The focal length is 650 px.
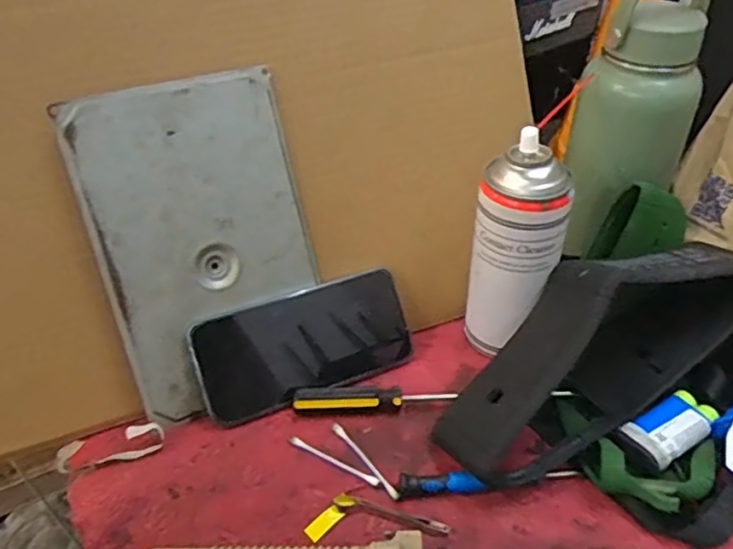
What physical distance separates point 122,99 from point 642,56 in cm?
37.6

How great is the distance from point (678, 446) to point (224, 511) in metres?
0.306

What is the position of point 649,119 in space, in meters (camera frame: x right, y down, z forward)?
(0.223, -0.122, 0.511)

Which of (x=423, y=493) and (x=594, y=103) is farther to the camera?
(x=594, y=103)

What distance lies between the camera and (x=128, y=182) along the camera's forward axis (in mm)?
442

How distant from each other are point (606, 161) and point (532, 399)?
0.723ft

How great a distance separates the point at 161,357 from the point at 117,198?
0.117 meters

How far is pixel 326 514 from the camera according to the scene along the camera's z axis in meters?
0.424

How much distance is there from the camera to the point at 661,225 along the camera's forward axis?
0.505 meters

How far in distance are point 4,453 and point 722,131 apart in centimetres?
59.9

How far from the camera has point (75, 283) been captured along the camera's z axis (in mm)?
455

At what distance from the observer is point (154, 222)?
0.454 metres

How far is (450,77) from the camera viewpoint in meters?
0.557

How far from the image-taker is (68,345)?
1.524 feet

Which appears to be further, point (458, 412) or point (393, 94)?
point (393, 94)

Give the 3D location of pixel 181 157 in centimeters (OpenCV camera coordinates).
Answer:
(-13.2, -8.4, 46.0)

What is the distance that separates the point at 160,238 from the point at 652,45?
15.07 inches

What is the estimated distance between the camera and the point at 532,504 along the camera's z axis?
1.430 ft

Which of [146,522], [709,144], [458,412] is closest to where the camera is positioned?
[146,522]

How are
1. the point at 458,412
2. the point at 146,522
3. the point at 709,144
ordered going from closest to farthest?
1. the point at 146,522
2. the point at 458,412
3. the point at 709,144

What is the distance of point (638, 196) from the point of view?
50.0cm

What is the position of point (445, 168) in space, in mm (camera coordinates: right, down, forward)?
(74, -99, 603)

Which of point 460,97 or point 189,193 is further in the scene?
point 460,97
